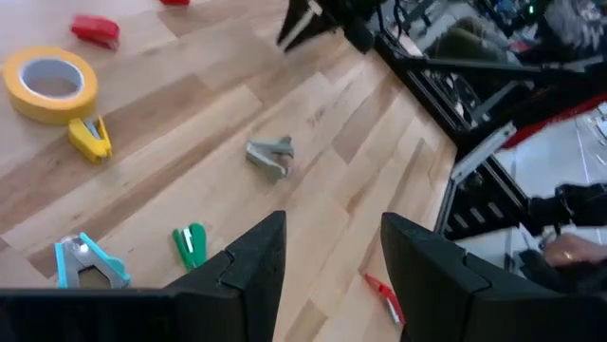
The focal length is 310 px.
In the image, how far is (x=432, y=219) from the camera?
1.744ft

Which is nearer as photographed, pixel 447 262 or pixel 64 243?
pixel 447 262

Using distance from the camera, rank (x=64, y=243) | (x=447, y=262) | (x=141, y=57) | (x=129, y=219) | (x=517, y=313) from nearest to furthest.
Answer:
(x=517, y=313) < (x=447, y=262) < (x=64, y=243) < (x=129, y=219) < (x=141, y=57)

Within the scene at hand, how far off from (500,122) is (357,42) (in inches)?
15.01

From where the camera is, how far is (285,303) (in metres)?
0.320

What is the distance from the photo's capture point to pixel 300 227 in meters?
0.368

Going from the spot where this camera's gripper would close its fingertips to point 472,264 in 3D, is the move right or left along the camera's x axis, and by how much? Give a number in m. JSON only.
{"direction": "right", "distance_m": 0.026}

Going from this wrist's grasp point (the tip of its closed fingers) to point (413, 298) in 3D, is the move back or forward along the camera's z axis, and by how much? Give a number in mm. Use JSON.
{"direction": "back", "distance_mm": 31}

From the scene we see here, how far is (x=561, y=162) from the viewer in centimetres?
403.0

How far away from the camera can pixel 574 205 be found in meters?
0.607

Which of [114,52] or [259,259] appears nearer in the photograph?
[259,259]

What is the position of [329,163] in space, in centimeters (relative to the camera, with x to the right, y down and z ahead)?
(3.4, -1.4, 43.8)

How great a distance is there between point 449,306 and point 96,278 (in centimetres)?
26.2

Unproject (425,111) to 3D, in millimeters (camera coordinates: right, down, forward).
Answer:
(266, -138, 678)

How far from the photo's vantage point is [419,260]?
0.074 meters

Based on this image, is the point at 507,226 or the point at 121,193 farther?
the point at 507,226

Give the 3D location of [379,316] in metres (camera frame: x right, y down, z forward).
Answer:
(0.093, 0.178, 0.382)

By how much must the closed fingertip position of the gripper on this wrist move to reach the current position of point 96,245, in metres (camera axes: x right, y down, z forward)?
(-0.172, 0.036, 0.127)

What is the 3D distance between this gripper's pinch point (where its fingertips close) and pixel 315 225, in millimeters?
276

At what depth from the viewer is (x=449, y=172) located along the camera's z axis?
0.630 meters

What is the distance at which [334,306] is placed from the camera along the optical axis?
0.351 meters

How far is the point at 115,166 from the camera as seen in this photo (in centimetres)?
28.0

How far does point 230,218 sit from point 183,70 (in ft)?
0.610

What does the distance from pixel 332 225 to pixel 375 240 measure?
0.249ft

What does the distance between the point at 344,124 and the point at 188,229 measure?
302 mm

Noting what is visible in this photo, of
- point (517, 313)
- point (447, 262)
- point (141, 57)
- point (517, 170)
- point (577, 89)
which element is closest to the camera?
point (517, 313)
